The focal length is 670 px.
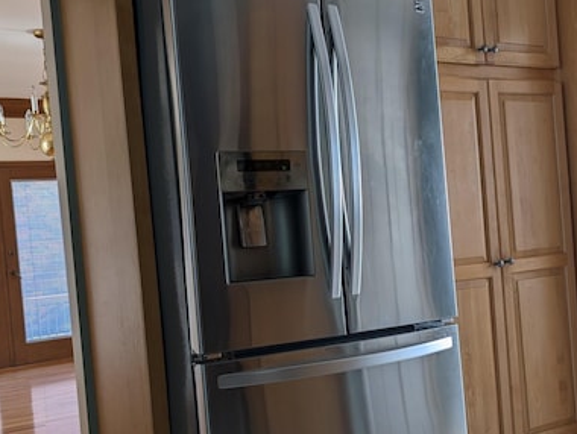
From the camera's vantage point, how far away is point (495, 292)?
2.71 metres

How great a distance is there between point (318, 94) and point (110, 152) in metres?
0.70

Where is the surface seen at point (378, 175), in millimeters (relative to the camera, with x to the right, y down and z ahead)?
(277, -127, 2105)

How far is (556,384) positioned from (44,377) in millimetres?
4619

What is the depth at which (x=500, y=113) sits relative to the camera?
282cm

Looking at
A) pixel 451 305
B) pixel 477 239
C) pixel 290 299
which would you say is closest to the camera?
pixel 290 299

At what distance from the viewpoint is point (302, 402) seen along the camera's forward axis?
1884 mm

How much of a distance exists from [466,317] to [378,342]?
71 centimetres

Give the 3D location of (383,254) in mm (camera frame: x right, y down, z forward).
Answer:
(291, 117, 2081)

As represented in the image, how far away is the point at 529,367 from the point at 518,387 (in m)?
0.10

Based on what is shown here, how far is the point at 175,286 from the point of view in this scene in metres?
1.90

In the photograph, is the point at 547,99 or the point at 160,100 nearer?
the point at 160,100

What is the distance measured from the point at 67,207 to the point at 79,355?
0.58 m

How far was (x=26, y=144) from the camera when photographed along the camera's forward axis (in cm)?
671

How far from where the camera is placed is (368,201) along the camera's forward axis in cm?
207

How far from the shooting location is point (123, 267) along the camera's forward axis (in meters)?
2.10

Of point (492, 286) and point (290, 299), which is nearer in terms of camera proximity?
point (290, 299)

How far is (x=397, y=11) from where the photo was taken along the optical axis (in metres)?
2.21

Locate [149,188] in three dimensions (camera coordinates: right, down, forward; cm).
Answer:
(-42, -8, 201)

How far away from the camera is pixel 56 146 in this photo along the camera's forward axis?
2.59m

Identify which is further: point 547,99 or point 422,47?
point 547,99

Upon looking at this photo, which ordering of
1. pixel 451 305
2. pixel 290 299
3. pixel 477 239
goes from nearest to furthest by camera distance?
pixel 290 299
pixel 451 305
pixel 477 239

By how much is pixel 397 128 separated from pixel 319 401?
89 cm
